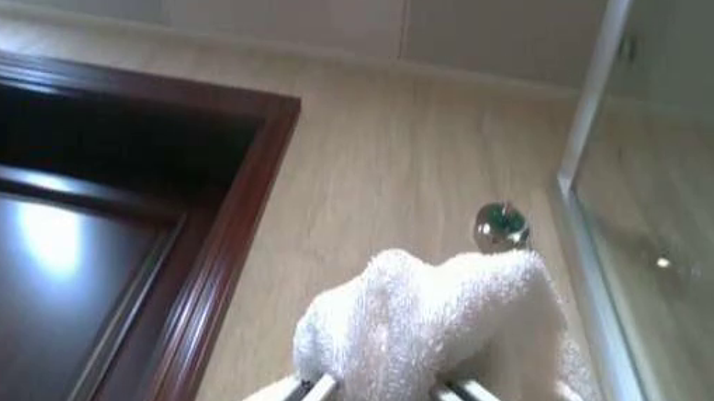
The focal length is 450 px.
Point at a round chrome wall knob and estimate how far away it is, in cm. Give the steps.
Position in the image: (502, 226)
Edges: (474, 227), (528, 227)
Apparent size = 528 - 474 = 54 px
Actual size: about 8.9 cm
Depth = focal length * actual size / apparent size = 450 * 8.9 / 54 = 74.2 cm
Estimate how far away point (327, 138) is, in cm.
96.2
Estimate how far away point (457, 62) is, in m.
1.16
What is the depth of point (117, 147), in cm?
97.3
